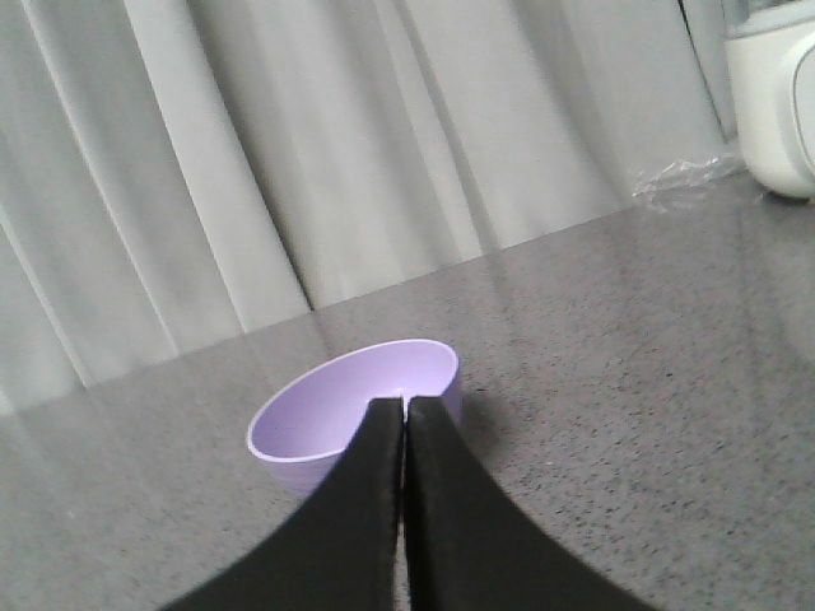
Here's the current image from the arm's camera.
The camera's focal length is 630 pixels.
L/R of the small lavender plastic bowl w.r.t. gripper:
left
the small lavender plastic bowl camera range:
16 in
